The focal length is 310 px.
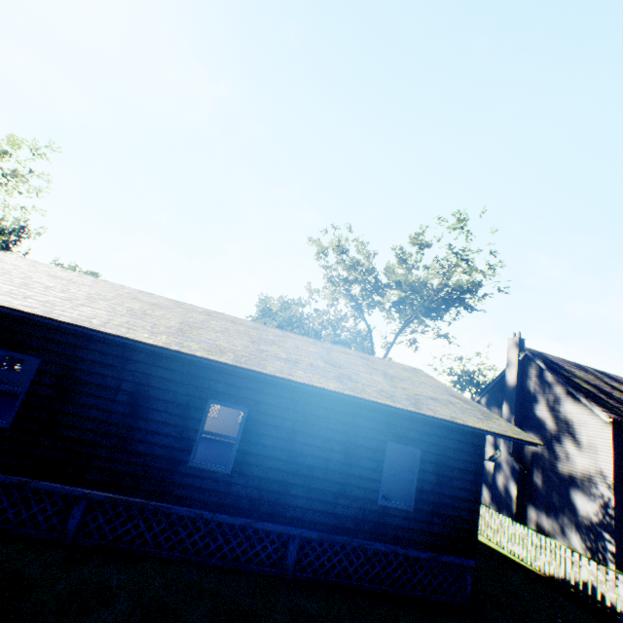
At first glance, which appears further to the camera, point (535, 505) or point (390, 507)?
point (535, 505)

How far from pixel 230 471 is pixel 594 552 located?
1990 cm

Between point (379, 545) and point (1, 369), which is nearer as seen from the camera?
point (379, 545)

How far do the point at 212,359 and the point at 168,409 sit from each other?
6.72 ft

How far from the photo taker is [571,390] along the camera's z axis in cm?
1859

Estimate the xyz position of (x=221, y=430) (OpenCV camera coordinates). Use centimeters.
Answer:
(-491, 650, 1698)

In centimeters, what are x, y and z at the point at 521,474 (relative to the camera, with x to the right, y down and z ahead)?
(1371, 1066, 2036)

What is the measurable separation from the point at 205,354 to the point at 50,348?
3.87 meters

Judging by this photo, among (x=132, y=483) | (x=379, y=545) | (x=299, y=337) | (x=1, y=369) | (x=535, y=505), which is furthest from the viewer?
(x=535, y=505)

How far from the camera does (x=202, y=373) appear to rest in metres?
8.07

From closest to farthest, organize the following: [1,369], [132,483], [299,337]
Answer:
[132,483] → [299,337] → [1,369]

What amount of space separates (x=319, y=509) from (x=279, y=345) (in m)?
4.90

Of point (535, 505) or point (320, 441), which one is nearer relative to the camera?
point (320, 441)

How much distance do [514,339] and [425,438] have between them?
1896cm

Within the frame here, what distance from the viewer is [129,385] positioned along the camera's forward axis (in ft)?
25.1

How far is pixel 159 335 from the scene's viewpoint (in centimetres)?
748

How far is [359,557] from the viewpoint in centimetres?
952

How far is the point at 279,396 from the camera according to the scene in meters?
8.36

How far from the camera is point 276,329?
1372 centimetres

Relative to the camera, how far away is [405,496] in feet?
39.5

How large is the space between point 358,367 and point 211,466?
555 centimetres

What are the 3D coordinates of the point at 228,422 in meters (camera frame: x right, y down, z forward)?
(-4.58, 6.13, 17.14)

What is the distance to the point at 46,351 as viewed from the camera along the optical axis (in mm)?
7426
